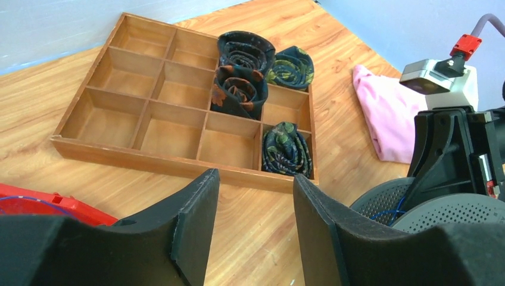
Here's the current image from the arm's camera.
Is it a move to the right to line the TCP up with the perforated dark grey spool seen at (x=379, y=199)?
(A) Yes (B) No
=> (A) Yes
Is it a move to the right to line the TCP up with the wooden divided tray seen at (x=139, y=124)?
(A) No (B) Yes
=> (A) No
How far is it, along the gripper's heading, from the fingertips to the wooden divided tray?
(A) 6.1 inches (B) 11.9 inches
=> (A) 6.1 inches
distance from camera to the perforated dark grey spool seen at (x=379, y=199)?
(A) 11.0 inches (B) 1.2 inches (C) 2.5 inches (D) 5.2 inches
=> (A) 11.0 inches
